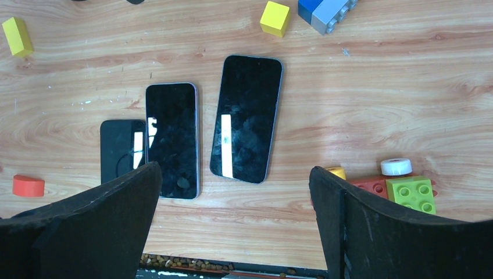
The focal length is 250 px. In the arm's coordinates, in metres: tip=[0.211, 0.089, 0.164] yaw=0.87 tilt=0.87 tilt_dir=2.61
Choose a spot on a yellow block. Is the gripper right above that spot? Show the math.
Yellow block: at (274, 20)
Spot straight below the gripper: (265, 150)
Error right in the picture: about 0.015 m
Error up in the picture: about 0.141 m
Picture right, in the arm's axes = (cos(yaw), sin(yaw)) = (cos(0.87), sin(0.87)) = (0.645, 0.764)
Picture up, in the arm's axes = (-sin(yaw), cos(yaw)) = (-0.764, 0.645)
Move = error right * picture right + error up * picture up = 0.015 * (0.645, 0.764) + 0.141 * (-0.764, 0.645) = (-0.098, 0.102) m
New position = tip + move = (0.211, 0.089) + (-0.098, 0.102) = (0.113, 0.191) m
Distance to move = sqrt((-0.098)^2 + 0.102^2) = 0.141 m
Lined up (within 0.02 m)? 0.141 >= 0.02, so no
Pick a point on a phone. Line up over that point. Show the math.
Phone: at (252, 74)
Spot straight below the gripper: (265, 150)
Error right in the picture: about -0.014 m
Error up in the picture: about 0.089 m
Picture right, in the arm's axes = (cos(yaw), sin(yaw)) = (cos(0.87), sin(0.87)) = (0.645, 0.764)
Picture up, in the arm's axes = (-sin(yaw), cos(yaw)) = (-0.764, 0.645)
Move = error right * picture right + error up * picture up = -0.014 * (0.645, 0.764) + 0.089 * (-0.764, 0.645) = (-0.077, 0.047) m
New position = tip + move = (0.211, 0.089) + (-0.077, 0.047) = (0.134, 0.136) m
Distance to move = sqrt((-0.077)^2 + 0.047^2) = 0.090 m
Lined up before the move (within 0.02 m)? 0.090 >= 0.02, so no
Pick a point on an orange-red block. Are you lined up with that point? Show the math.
Orange-red block: at (28, 187)
Spot straight below the gripper: (265, 150)
Error right in the picture: about -0.353 m
Error up in the picture: about -0.056 m
Picture right, in the arm's axes = (cos(yaw), sin(yaw)) = (cos(0.87), sin(0.87)) = (0.645, 0.764)
Picture up, in the arm's axes = (-sin(yaw), cos(yaw)) = (-0.764, 0.645)
Move = error right * picture right + error up * picture up = -0.353 * (0.645, 0.764) + (-0.056) * (-0.764, 0.645) = (-0.185, -0.306) m
New position = tip + move = (0.211, 0.089) + (-0.185, -0.306) = (0.026, -0.217) m
Distance to move = sqrt((-0.185)^2 + (-0.306)^2) = 0.358 m
Lined up (within 0.02 m)? 0.358 >= 0.02, so no
